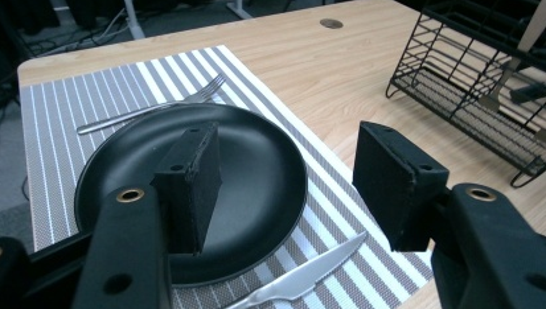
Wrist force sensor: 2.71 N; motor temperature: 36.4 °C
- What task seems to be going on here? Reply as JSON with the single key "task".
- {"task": "setting or clearing a place setting on a table"}
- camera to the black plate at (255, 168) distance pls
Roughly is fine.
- 313 millimeters
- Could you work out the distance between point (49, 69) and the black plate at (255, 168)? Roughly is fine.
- 360 millimeters
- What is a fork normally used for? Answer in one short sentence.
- It is used to pick up and eat food.
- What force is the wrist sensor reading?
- 2.71 N
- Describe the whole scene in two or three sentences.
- A dark plate sits on a grey and white striped placemat on a light wooden table, with a fork on one side and a knife on the other. A black wire rack stands on the table to the right. Two black gripper fingers reach into the view from the bottom.
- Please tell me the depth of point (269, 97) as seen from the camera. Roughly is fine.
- 411 millimeters
